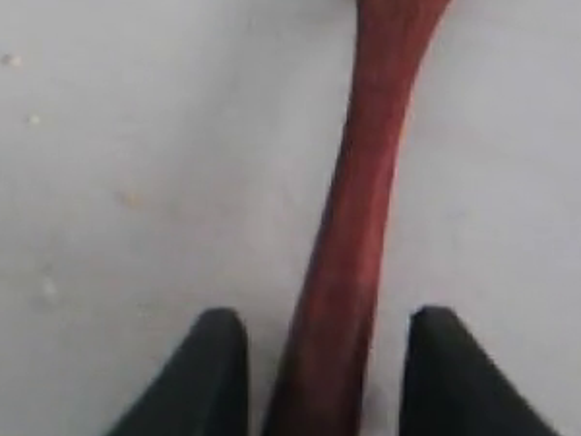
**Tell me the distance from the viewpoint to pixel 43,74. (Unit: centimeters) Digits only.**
15.6

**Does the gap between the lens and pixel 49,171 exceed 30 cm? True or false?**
false

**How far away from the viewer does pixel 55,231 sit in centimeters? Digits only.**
14.9

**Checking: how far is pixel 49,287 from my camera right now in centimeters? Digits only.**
14.6

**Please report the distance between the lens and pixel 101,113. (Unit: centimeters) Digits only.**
15.4

